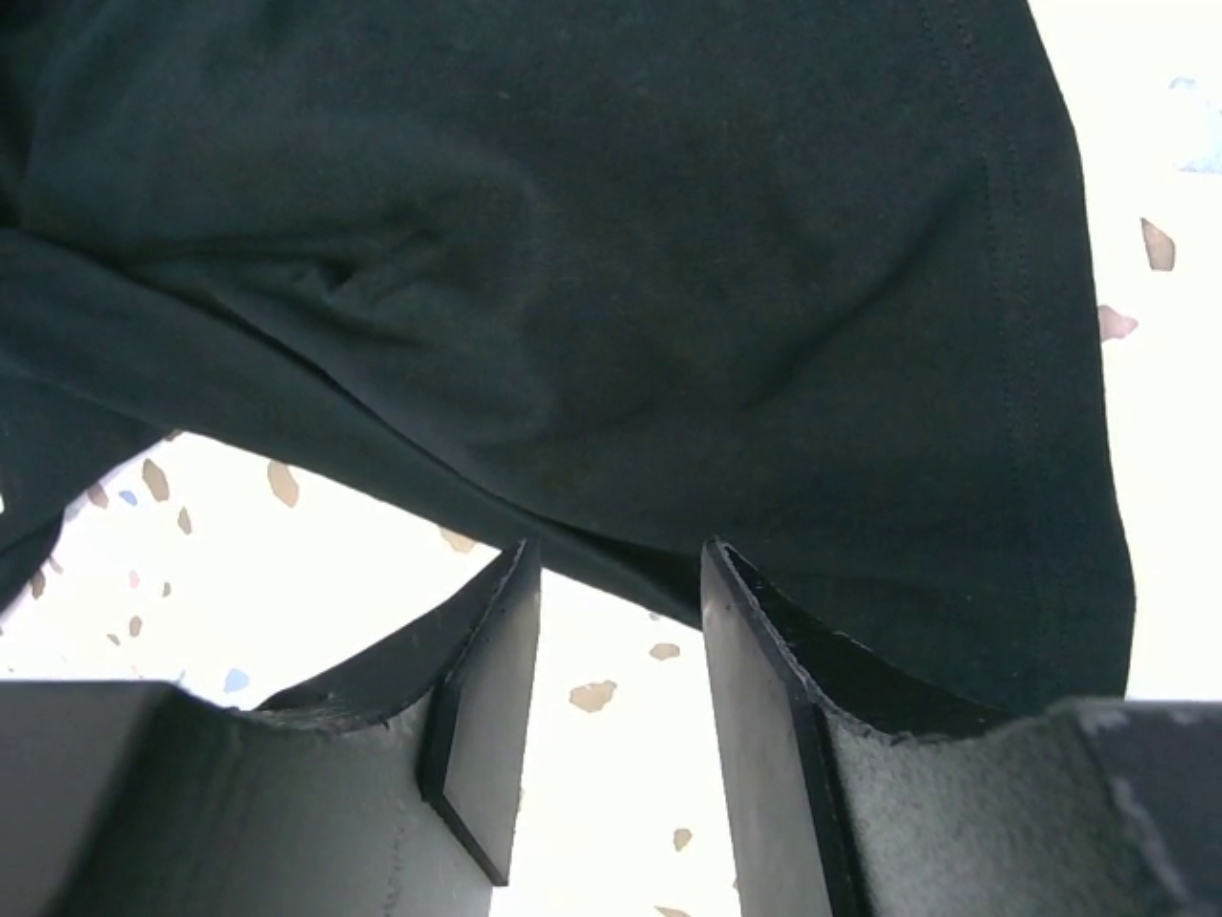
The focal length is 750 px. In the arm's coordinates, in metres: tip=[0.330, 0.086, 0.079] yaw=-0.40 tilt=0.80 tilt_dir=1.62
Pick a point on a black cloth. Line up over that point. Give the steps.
Black cloth: at (625, 281)
Going straight down, the gripper lands at: (717, 499)
Error right in the picture ≈ -0.026 m
Error up in the picture ≈ 0.059 m
Picture right, in the arm's axes = (cos(yaw), sin(yaw)) = (cos(-0.40), sin(-0.40)) = (0.921, -0.389)
Picture up, in the arm's axes = (-sin(yaw), cos(yaw)) = (0.389, 0.921)
Move = error right · picture right + error up · picture up = -0.026 · (0.921, -0.389) + 0.059 · (0.389, 0.921) = (-0.001, 0.064) m
Target = tip + move = (0.330, 0.086) + (-0.001, 0.064) = (0.329, 0.150) m
Distance to move = √((-0.001)² + 0.064²) = 0.064 m
Lined up already (within 0.02 m)? 0.064 ≥ 0.02, so no
